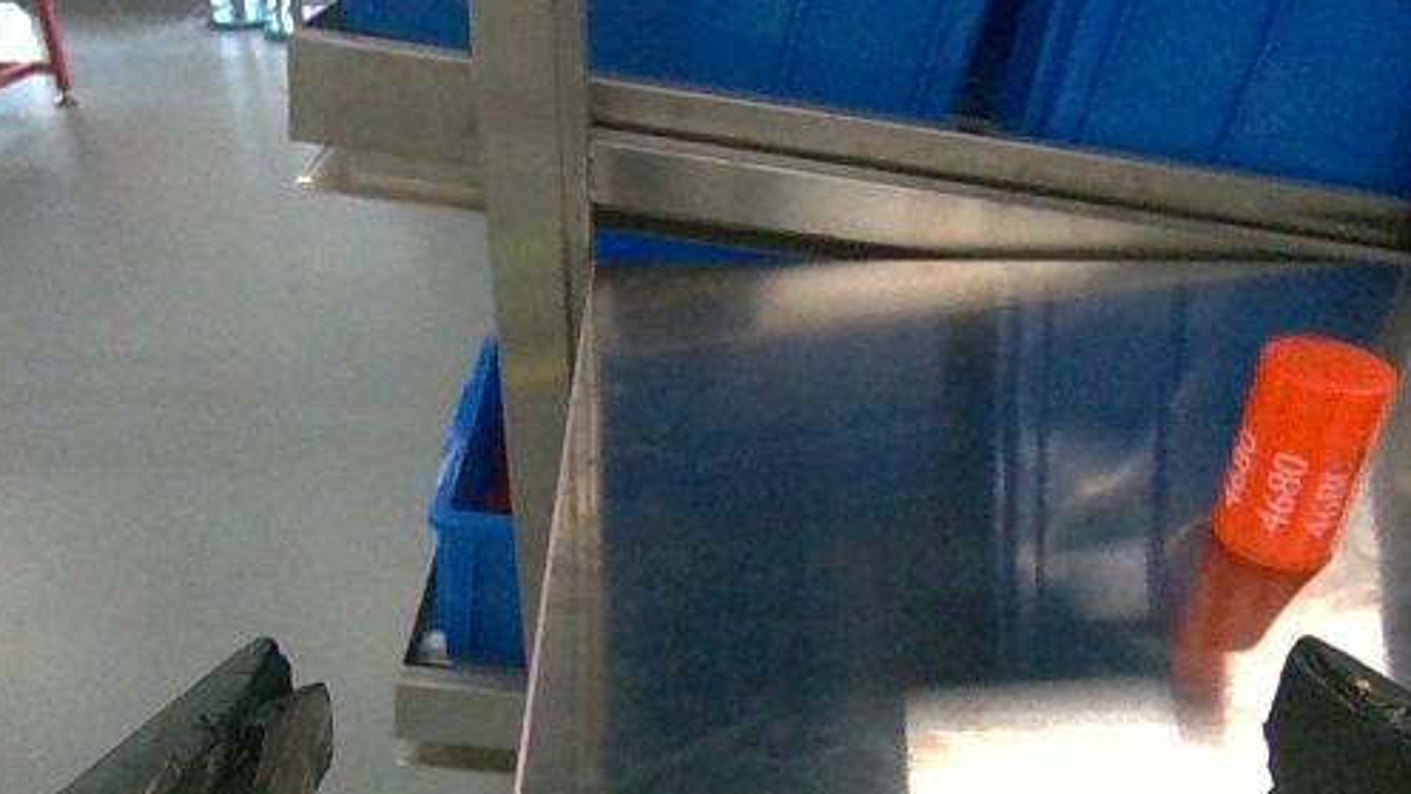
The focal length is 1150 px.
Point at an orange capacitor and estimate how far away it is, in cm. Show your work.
Pixel: (1321, 397)
Edge pixels: (1255, 562), (1340, 342)
Size in pixels = √((1340 - 1255)² + (562 - 342)²) = 236 px
Actual size ≈ 9.3 cm
Distance from the camera = focal length · actual size / size in pixels = 1150 · 9.3 / 236 = 45.3 cm
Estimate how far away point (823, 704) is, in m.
0.396
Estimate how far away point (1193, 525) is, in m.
0.487
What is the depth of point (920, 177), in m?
0.760
